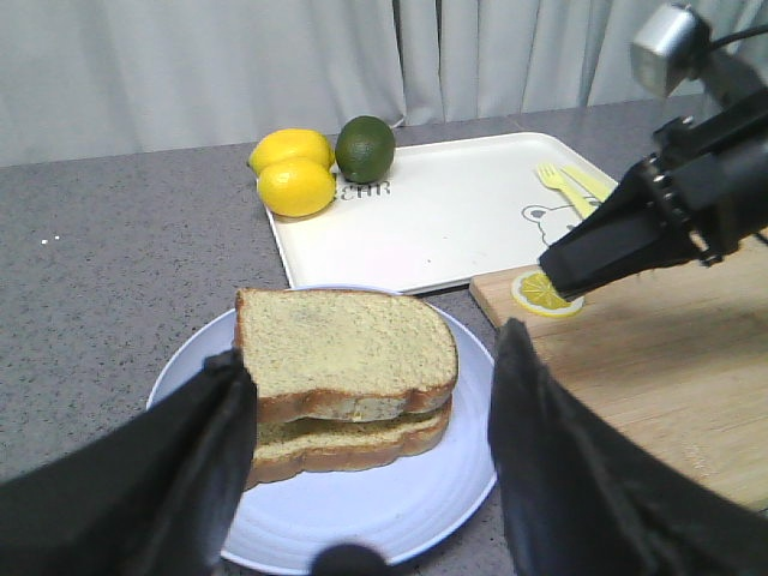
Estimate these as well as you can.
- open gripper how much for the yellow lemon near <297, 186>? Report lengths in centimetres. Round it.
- To grasp the yellow lemon near <297, 186>, the gripper must open about 8 centimetres.
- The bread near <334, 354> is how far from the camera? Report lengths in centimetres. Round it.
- The bread near <334, 354> is at a depth of 36 centimetres.
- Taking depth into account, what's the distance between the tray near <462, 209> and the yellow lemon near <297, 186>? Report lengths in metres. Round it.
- The tray near <462, 209> and the yellow lemon near <297, 186> sit about 0.18 metres from each other.
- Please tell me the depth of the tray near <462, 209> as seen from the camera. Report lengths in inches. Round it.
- From the viewpoint of this photo, the tray near <462, 209> is 24 inches away.
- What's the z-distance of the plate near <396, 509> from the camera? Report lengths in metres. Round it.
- The distance from the camera to the plate near <396, 509> is 0.34 metres.
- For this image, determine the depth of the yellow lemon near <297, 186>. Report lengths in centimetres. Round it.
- From the viewpoint of this photo, the yellow lemon near <297, 186> is 57 centimetres away.
